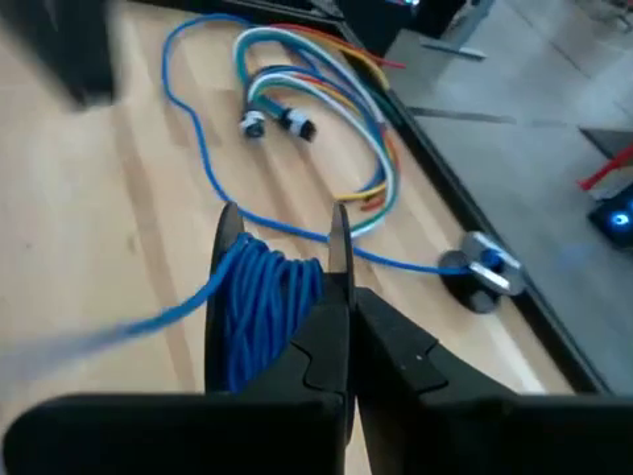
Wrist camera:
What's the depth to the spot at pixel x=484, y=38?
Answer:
3.597 meters
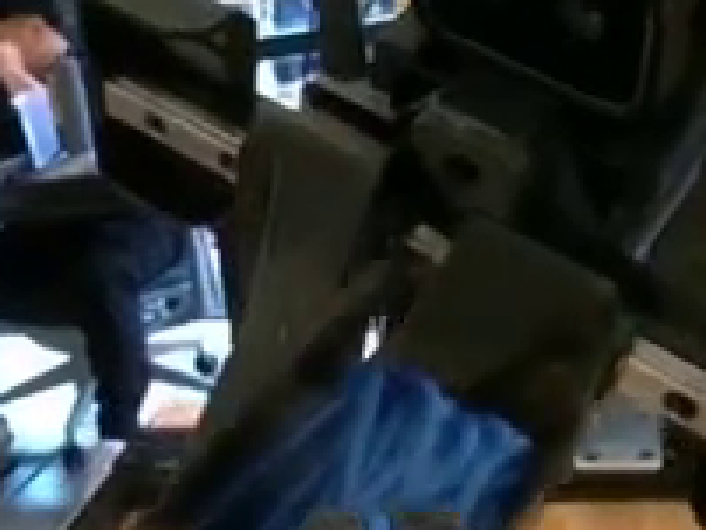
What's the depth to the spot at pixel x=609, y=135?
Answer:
0.210 meters
